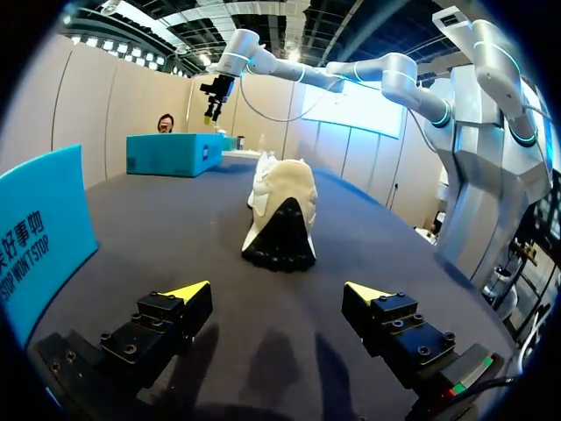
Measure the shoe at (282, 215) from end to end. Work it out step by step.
True size ≈ 12.6 cm
Endpoints: (276, 270), (289, 160)
Size in the image = √((289 − 276)² + (270 − 160)²) = 111 px
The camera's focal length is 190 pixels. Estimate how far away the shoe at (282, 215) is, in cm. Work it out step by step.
Depth = focal length × true size / size in the image = 190 × 12.6 / 111 = 21.6 cm
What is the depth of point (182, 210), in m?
0.314
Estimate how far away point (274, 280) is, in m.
0.195
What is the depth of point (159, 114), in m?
1.963
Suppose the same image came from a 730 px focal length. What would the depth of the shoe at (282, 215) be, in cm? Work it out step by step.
Depth = focal length × true size / size in the image = 730 × 12.6 / 111 = 82.9 cm
